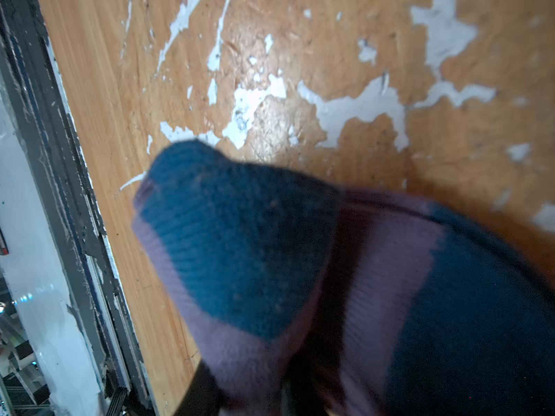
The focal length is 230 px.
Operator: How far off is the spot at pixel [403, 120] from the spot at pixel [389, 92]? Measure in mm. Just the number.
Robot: 9
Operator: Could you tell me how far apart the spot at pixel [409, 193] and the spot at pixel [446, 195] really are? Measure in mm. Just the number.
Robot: 9
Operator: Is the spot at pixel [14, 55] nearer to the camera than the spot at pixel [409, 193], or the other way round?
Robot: spot at pixel [409, 193]
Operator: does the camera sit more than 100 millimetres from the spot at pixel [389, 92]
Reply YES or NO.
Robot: NO
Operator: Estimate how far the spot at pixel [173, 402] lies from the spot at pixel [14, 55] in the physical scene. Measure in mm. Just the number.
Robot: 291
